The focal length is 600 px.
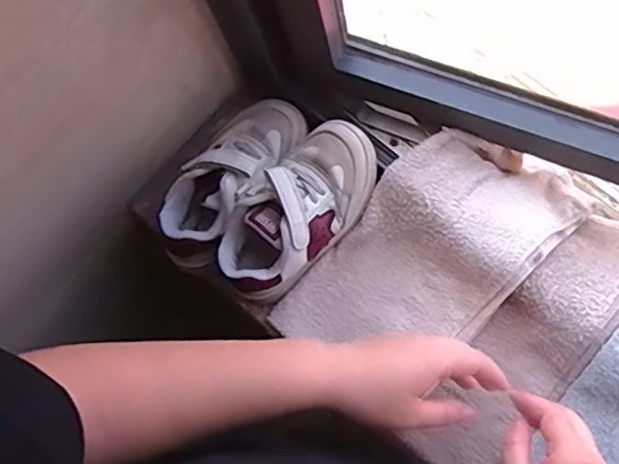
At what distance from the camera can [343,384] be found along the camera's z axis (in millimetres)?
434

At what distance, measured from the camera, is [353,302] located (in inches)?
23.17

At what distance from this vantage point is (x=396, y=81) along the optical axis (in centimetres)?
60.1

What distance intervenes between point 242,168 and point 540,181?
29.7cm

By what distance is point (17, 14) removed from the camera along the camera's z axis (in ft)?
1.48

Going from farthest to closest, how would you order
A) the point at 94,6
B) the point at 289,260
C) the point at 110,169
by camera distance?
the point at 110,169, the point at 289,260, the point at 94,6

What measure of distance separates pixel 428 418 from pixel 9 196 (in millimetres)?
387

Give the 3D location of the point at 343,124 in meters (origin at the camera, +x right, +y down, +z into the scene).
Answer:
(0.037, -0.102, 0.591)

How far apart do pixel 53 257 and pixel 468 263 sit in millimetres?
407

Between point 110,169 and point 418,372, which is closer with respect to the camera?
point 418,372

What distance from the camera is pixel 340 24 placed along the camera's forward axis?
570 mm

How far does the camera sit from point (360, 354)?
17.32 inches

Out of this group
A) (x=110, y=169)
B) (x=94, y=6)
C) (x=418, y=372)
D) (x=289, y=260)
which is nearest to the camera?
(x=418, y=372)

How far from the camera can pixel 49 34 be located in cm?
48.1

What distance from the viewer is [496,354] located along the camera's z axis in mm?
548

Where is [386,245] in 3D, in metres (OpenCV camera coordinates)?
(0.080, 0.014, 0.592)

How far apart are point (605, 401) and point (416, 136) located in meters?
0.31

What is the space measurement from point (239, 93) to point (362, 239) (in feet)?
0.71

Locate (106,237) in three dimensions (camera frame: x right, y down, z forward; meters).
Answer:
(-0.208, 0.009, 0.684)

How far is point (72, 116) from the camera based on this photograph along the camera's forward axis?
0.55 m

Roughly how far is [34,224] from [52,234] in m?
0.03

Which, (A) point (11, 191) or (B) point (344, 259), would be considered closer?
(A) point (11, 191)
